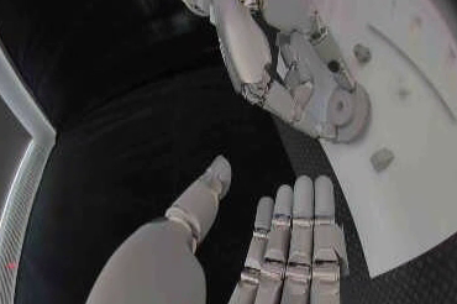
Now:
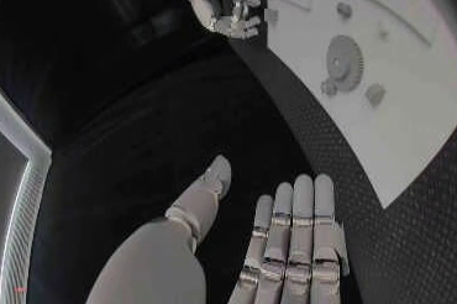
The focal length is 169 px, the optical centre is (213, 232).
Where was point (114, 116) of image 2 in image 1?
[121, 108]
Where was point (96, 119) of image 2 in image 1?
[104, 107]
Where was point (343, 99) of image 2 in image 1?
[343, 149]
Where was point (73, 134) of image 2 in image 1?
[79, 118]
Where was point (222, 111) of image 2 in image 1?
[228, 122]
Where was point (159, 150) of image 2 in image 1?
[161, 151]
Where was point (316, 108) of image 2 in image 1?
[315, 148]
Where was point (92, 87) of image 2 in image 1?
[102, 75]
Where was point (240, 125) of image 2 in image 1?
[243, 139]
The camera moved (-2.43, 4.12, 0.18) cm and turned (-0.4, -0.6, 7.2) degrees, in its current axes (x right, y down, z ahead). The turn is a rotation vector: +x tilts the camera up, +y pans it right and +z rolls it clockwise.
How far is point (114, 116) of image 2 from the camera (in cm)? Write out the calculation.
In image 1: (121, 108)
Lens distortion: too large to triangulate
Depth by eye ≈ 110.5 cm
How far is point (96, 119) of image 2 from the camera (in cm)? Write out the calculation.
In image 1: (104, 107)
Lens distortion: too large to triangulate
Depth by eye ≈ 117.0 cm
